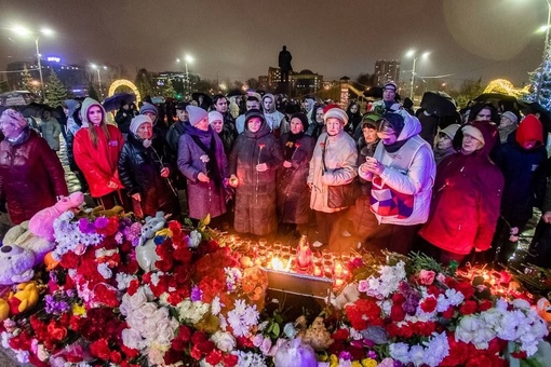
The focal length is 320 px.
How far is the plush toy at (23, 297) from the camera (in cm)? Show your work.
Opposite edges: (22, 282), (22, 312)
True size ≈ 21.8 cm
Apparent size = 312 - 282 = 30 px
Distance from the camera = focal length * true size / apparent size = 320 * 21.8 / 30 = 232.5 cm
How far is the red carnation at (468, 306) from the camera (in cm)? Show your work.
Opposite edges: (459, 307), (477, 307)
True size ≈ 9.8 cm
Apparent size = 477 - 459 = 18 px
Distance from the camera = focal length * true size / apparent size = 320 * 9.8 / 18 = 174.2 cm
